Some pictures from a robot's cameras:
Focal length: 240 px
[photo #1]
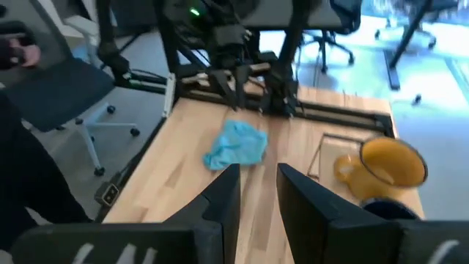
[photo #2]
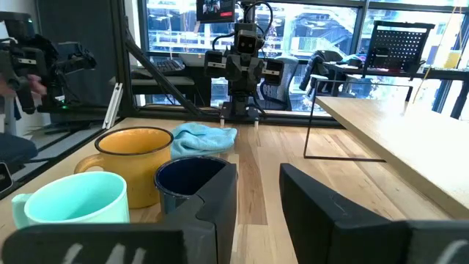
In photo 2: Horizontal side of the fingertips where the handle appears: left
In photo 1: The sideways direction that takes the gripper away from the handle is left.
